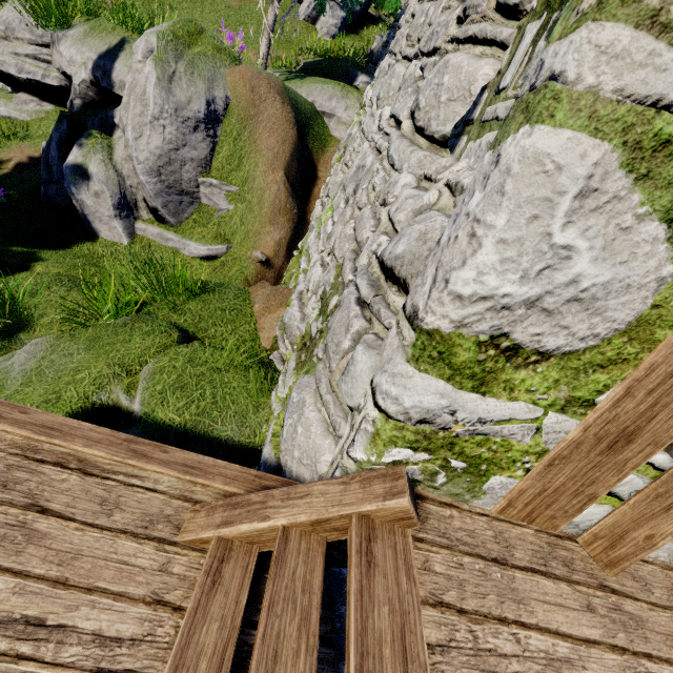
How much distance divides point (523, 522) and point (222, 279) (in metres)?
5.04

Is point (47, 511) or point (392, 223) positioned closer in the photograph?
point (47, 511)

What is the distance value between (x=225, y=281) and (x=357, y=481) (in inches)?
180

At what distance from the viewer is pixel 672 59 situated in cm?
84

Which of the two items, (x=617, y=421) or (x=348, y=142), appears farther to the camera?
(x=348, y=142)

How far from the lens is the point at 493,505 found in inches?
69.2

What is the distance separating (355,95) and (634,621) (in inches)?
370

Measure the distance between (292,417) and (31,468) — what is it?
142 centimetres

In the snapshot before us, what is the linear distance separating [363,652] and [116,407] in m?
2.98

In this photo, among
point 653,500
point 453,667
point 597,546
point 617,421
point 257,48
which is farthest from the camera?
point 257,48

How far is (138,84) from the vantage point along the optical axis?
192 inches

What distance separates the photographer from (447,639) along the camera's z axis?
3.97 ft

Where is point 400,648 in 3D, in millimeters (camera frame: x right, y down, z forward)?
(210, 1027, 1108)

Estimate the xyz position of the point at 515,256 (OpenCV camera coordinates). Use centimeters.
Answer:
(60, -27, 112)

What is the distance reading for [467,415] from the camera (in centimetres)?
146

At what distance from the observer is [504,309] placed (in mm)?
1206

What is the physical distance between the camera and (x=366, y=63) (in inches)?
502

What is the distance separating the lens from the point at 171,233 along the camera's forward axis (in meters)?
5.62

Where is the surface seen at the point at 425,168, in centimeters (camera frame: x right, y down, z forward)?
(68, -128, 257)

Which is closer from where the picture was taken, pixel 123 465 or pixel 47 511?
pixel 47 511

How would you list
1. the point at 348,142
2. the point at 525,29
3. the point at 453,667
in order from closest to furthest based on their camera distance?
the point at 453,667
the point at 525,29
the point at 348,142

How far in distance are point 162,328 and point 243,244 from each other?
8.28 ft

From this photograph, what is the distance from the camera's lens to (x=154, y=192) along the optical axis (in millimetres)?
5164
